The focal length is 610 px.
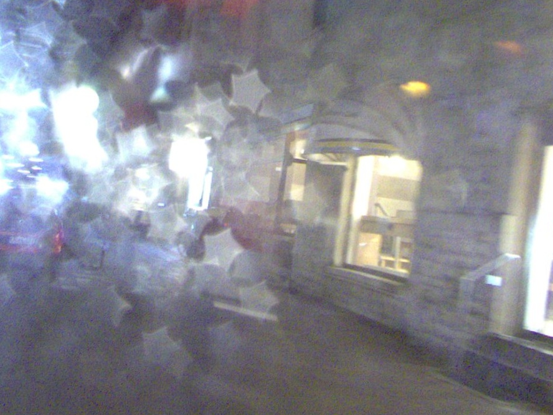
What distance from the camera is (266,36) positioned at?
192cm

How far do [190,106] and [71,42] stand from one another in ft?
41.7

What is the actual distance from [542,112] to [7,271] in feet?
28.5

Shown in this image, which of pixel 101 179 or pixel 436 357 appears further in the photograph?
pixel 101 179

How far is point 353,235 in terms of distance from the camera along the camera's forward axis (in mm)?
11107

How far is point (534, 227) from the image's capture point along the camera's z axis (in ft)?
24.0

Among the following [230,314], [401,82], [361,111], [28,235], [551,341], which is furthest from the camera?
[28,235]

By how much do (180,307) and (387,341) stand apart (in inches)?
106

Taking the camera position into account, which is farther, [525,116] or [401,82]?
[401,82]

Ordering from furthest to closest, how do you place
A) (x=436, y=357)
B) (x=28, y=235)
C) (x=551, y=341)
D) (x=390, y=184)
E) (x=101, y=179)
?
(x=390, y=184) > (x=101, y=179) > (x=28, y=235) > (x=436, y=357) > (x=551, y=341)

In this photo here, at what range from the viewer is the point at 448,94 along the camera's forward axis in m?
8.60

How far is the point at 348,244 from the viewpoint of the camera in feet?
36.3

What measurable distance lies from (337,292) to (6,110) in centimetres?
2430

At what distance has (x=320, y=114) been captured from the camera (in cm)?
189

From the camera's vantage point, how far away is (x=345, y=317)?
9.44 meters

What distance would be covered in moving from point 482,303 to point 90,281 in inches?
222

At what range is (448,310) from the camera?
8.01 m

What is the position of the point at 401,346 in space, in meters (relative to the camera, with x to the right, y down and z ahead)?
(1.45, 1.61, 7.91)

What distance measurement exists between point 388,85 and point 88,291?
17.6ft

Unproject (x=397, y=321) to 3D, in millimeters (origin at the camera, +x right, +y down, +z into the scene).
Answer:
(1590, 1505, 8929)

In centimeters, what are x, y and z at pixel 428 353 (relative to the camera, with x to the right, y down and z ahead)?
(171, 164, 768)

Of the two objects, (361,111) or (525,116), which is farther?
(361,111)

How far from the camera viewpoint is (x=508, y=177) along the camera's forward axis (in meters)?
7.42
